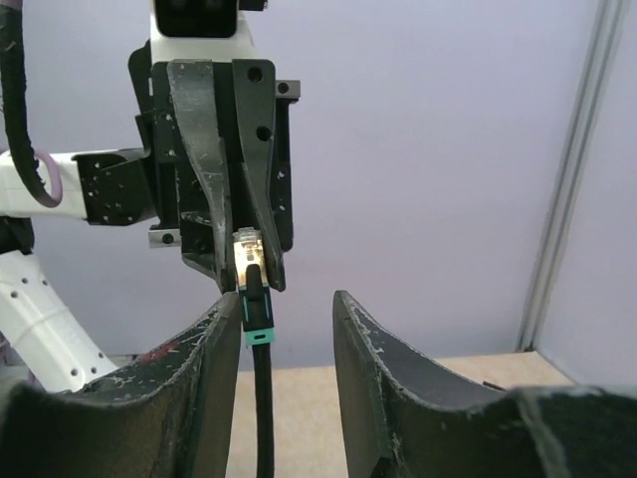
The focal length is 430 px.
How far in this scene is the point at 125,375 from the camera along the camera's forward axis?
0.077m

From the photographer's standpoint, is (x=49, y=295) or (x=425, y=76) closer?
(x=49, y=295)

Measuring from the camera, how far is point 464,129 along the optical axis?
770 millimetres

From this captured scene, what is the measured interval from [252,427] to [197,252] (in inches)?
19.47

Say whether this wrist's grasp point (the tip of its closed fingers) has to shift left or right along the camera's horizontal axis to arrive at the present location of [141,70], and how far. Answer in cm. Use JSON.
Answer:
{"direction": "left", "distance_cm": 11.7}

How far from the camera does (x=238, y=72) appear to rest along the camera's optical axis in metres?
0.207

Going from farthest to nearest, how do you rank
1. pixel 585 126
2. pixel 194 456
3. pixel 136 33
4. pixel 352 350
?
1. pixel 585 126
2. pixel 136 33
3. pixel 352 350
4. pixel 194 456

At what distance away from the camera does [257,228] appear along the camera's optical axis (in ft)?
0.600

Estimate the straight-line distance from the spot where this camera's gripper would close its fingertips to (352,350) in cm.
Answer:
5.0

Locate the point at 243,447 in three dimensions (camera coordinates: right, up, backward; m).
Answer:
(-0.105, -0.290, -0.589)

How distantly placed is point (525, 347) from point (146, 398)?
101.6 cm

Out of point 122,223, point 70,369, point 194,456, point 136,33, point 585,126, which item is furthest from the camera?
point 585,126

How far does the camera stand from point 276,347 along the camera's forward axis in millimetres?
823

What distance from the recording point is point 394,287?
84.0 cm

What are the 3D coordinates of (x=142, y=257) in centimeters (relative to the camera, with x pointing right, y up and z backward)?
(-29.8, -3.1, -71.4)

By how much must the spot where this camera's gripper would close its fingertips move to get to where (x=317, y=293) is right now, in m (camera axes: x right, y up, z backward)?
(0.006, -0.080, -0.658)

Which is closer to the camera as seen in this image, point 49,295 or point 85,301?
point 49,295

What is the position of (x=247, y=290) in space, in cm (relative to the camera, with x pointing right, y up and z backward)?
(-2.7, -1.9, -15.8)

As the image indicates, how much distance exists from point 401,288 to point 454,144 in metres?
0.283

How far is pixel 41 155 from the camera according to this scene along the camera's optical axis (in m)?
0.347

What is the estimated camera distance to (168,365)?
8.2 cm

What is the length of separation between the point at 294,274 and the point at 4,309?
0.458 metres

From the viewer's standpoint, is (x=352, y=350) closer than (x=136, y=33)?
Yes

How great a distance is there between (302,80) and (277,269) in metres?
0.573

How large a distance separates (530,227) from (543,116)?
212 mm

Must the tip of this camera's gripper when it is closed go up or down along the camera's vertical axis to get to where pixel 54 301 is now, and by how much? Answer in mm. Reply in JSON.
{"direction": "down", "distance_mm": 44}

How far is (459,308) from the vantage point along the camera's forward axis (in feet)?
2.917
